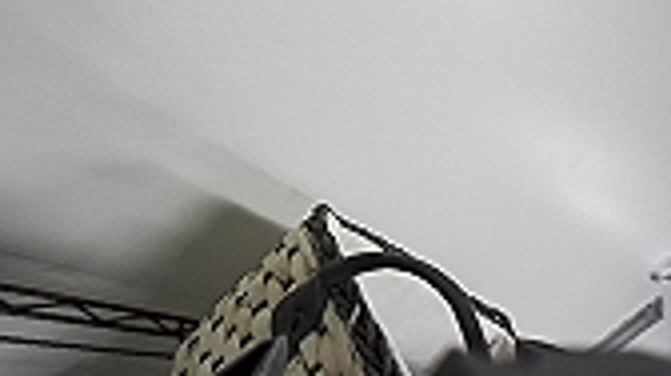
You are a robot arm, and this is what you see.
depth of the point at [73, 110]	0.24 m
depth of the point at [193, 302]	0.39 m
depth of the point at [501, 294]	0.74 m
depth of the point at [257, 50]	0.27 m
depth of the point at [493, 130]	0.45 m
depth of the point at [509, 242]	0.62 m
